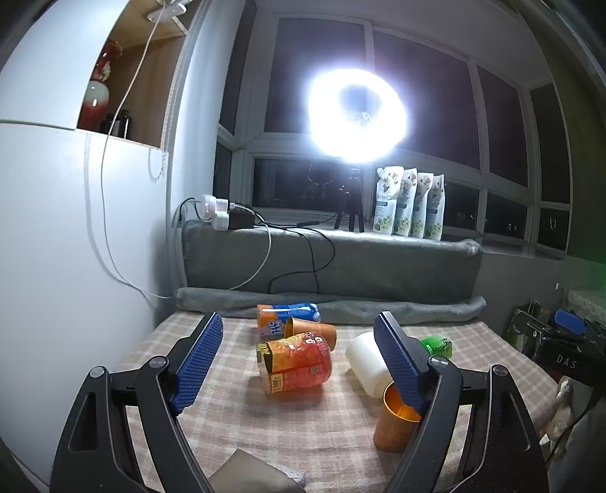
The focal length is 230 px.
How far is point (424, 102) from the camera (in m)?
1.144
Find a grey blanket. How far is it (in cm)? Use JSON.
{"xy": [348, 310], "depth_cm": 52.1}
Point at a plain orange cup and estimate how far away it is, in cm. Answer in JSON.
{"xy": [295, 325], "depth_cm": 38.5}
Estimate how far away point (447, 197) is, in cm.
128.2
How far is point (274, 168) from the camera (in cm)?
128.8
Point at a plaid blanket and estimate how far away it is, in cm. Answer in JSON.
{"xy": [316, 432], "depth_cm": 23.3}
